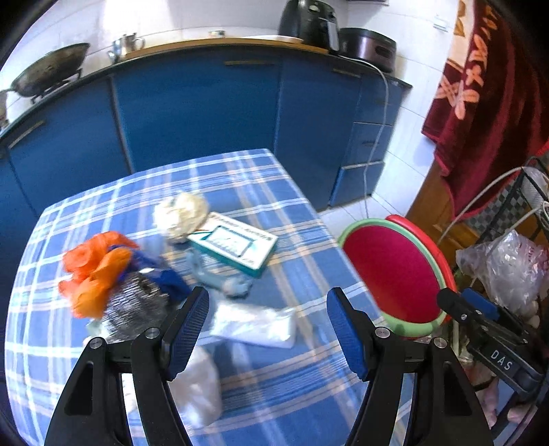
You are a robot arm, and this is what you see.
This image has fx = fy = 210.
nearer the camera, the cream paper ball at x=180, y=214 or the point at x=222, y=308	point at x=222, y=308
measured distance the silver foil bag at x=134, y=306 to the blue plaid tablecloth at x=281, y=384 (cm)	13.3
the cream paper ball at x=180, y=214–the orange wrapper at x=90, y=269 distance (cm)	11.3
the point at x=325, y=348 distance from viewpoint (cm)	17.1
